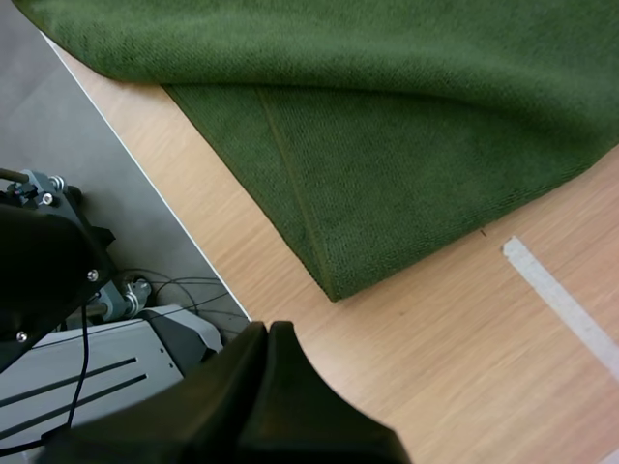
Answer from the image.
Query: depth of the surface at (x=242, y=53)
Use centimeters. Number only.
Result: 24.6
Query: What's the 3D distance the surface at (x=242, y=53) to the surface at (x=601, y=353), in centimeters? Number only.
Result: 27.5
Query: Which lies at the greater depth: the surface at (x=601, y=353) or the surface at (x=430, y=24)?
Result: surface at (x=430, y=24)
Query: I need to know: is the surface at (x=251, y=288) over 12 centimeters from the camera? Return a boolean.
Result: True
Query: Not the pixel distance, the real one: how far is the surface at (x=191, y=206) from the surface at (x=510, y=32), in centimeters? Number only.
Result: 22.8
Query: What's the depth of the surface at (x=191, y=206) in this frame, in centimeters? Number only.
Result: 25.5
